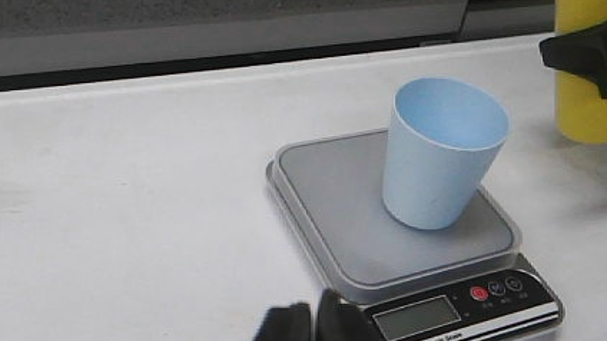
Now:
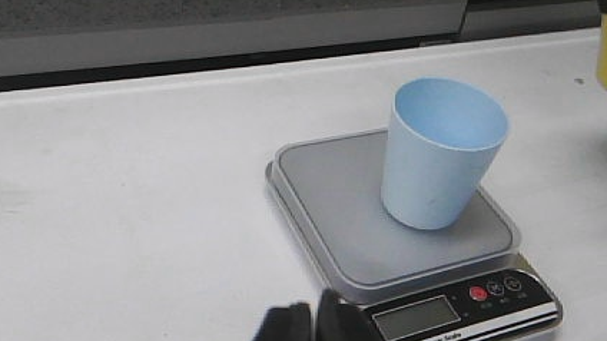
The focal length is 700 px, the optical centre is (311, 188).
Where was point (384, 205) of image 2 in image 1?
[385, 205]
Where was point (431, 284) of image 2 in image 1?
[432, 284]
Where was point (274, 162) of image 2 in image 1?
[274, 162]
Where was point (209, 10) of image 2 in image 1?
[209, 10]
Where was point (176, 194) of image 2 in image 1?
[176, 194]
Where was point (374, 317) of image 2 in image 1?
[375, 317]
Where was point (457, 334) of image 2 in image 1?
[458, 334]
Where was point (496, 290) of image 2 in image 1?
[497, 290]
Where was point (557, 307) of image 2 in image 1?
[558, 307]
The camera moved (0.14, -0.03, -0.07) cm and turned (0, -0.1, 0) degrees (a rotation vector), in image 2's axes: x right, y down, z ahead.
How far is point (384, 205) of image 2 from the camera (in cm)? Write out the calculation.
Same point in image 1: (385, 205)
Lens distortion: small
Without the rotation = (385, 205) rotated by (0, 0.1, 0) degrees = (386, 205)
Shift in x = 386 − 384 = 2 px, too small to triangulate
Depth ≈ 49.3 cm
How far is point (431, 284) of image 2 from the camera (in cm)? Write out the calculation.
Same point in image 1: (432, 284)
Lens distortion: small
Without the rotation = (432, 284) rotated by (0, 0.1, 0) degrees = (433, 284)
Shift in x = 433 − 431 = 2 px, too small to triangulate
Depth ≈ 46.2 cm
